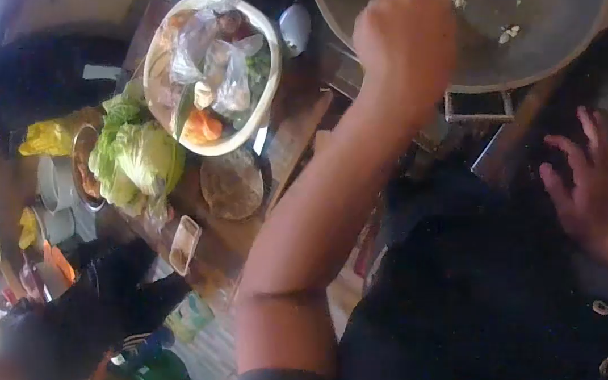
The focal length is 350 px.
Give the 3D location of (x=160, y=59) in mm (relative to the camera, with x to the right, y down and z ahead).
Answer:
(-325, -281, 686)

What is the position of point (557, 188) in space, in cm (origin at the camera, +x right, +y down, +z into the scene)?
(28.2, -0.3, 31.8)

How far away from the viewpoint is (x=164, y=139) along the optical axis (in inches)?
27.92

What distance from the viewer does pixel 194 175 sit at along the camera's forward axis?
835 mm

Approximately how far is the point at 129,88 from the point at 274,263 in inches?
28.43

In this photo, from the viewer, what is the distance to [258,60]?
660 mm

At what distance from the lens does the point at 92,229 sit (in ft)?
7.429

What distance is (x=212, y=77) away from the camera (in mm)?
625

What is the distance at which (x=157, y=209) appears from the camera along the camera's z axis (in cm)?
73.3

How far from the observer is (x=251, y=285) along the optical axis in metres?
0.301

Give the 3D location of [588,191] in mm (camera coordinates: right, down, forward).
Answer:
(313, 1, 294)

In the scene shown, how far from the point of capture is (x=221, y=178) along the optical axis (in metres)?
0.799

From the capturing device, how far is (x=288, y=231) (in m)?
0.284
